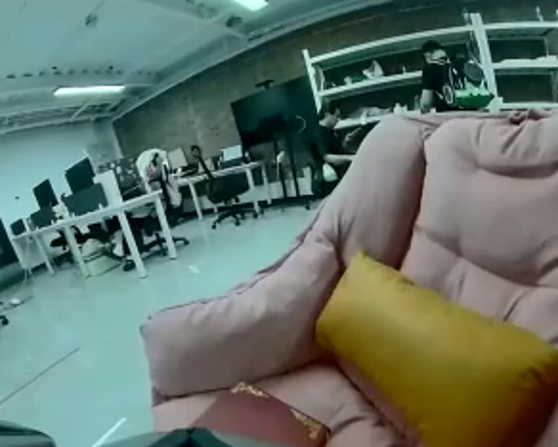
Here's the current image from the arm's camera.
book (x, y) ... 262,421
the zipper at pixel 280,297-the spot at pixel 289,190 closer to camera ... zipper not visible
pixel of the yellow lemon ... no yellow lemon in view
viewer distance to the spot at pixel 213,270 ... 2.37 metres
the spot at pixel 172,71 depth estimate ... 4.74 metres
